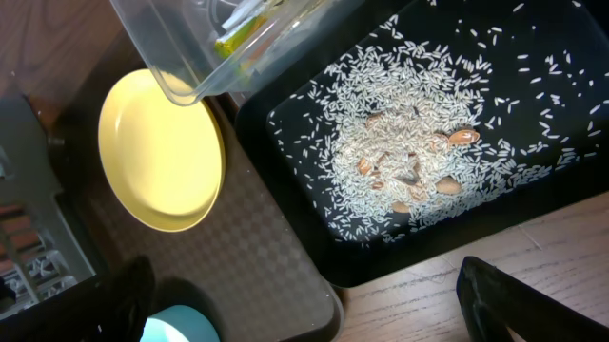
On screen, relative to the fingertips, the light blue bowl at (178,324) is lower.
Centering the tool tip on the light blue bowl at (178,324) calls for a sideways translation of 14.7 cm to the left.
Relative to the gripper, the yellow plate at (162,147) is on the left.
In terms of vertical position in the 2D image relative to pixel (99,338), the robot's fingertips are further up.
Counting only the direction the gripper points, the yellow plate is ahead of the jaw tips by 26.9 cm.
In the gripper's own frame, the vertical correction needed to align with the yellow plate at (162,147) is 5.7 cm down.
